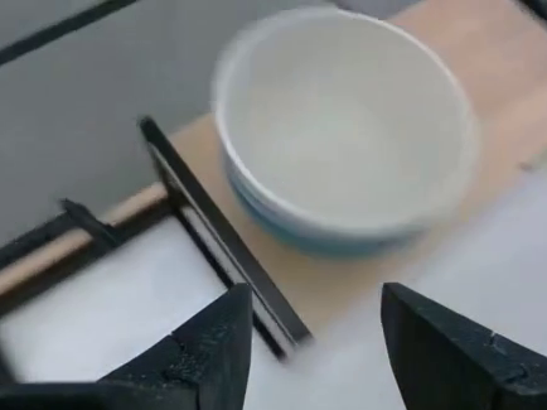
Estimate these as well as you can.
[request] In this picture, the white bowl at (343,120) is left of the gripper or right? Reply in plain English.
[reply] The lateral correction needed for the white bowl is to the right.
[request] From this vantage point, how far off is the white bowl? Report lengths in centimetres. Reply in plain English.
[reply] Measured from the camera, the white bowl is 26.5 cm away.
